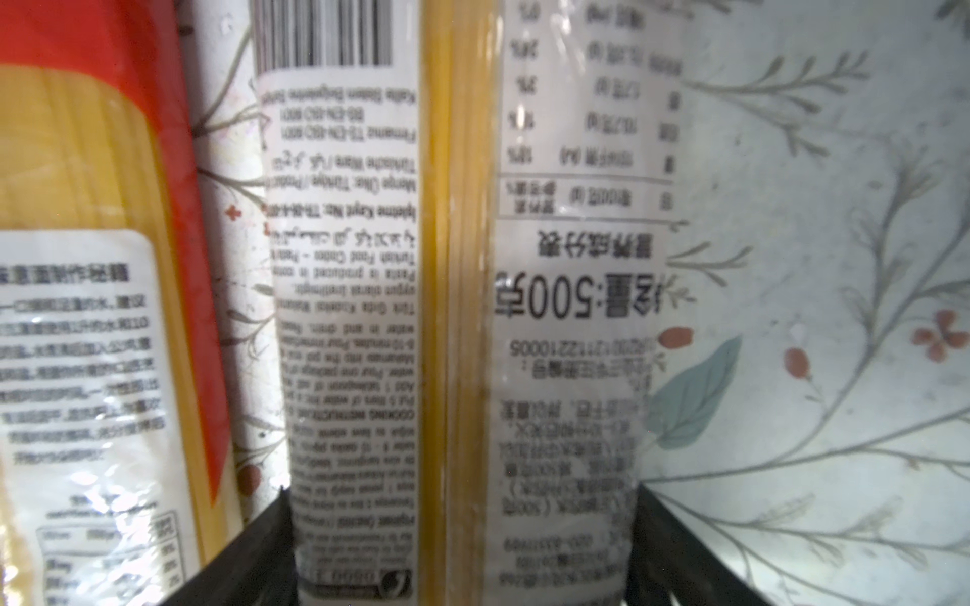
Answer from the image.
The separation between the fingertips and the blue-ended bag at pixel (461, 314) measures 6 cm.
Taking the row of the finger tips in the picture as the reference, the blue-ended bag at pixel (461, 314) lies above it.
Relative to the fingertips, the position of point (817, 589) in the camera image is lower.
